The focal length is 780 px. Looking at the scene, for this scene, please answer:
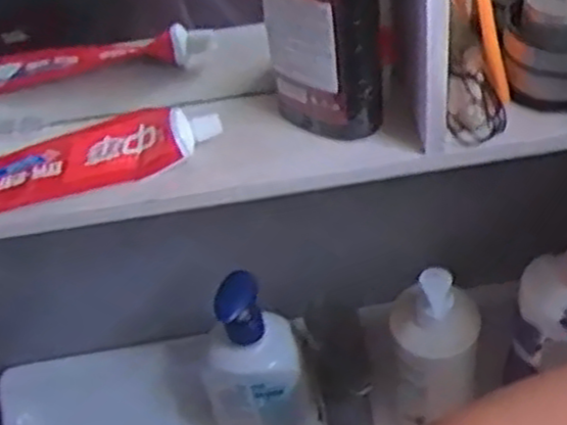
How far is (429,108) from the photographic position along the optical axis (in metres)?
0.448

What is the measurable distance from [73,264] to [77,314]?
0.122m

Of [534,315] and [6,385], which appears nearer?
[534,315]

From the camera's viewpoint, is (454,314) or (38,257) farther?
(454,314)

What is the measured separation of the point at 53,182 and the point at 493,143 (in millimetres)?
275

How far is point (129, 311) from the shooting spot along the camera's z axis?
69.8cm

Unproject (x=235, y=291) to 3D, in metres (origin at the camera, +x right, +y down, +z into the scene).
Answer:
(-0.036, 0.060, 0.596)

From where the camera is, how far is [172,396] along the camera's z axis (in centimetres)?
74.3

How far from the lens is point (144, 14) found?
1.041 m

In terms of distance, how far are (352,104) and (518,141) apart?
0.111 m

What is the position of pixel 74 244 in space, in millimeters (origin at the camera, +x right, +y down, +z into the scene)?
(-136, 21, 523)

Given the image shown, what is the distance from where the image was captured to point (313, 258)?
0.684 m

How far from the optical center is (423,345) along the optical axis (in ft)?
2.046

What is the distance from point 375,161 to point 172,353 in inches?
13.57

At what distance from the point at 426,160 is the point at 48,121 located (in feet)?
0.892

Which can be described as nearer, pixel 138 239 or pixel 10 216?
pixel 10 216

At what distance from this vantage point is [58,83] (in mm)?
577

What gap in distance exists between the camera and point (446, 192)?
65.8 centimetres

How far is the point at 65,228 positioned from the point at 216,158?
0.101 meters

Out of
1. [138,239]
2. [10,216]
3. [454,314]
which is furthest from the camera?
[454,314]

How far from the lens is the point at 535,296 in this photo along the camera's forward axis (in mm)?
543

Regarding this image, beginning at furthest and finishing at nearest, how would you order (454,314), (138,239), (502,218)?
(502,218), (454,314), (138,239)

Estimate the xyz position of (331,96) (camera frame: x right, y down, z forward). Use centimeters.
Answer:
(2.9, -7.1, 47.1)
